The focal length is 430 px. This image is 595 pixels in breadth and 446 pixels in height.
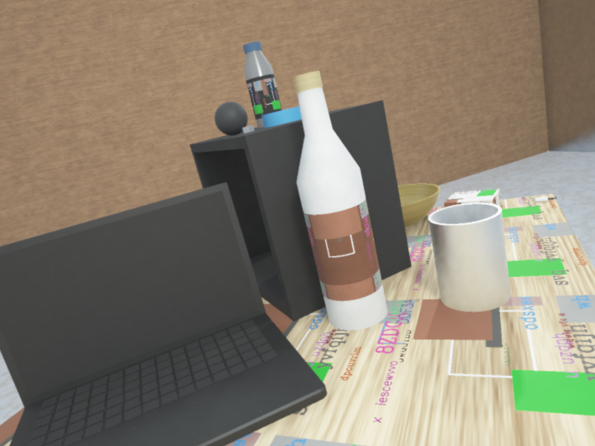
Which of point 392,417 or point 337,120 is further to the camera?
point 337,120

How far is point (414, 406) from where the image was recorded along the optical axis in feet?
1.217

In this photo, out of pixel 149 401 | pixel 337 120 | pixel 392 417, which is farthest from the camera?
pixel 337 120

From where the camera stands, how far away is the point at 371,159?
0.596 metres

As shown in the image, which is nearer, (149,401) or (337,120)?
(149,401)

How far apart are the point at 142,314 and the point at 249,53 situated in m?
0.451

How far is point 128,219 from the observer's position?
524mm

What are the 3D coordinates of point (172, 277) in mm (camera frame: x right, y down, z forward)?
(-161, 70, 546)

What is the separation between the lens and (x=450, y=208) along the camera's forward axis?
0.537 m

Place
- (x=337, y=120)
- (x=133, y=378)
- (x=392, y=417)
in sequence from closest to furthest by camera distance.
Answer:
(x=392, y=417), (x=133, y=378), (x=337, y=120)

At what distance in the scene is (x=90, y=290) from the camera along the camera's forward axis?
515 mm

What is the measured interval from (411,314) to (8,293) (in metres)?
0.473

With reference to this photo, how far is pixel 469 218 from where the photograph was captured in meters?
0.537

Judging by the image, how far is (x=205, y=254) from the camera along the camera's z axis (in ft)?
1.831

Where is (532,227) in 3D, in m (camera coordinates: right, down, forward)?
(0.382, 0.007, 0.693)

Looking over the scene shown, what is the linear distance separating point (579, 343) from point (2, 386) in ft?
9.128

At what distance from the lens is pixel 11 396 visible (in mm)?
2171

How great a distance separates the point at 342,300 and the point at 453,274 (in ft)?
0.433

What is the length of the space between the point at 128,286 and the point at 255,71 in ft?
1.321

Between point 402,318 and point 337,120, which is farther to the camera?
point 337,120

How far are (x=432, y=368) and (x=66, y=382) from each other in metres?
0.426

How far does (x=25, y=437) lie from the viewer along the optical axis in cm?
43.9

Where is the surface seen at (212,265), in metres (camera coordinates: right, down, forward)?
(-0.112, 0.057, 0.562)
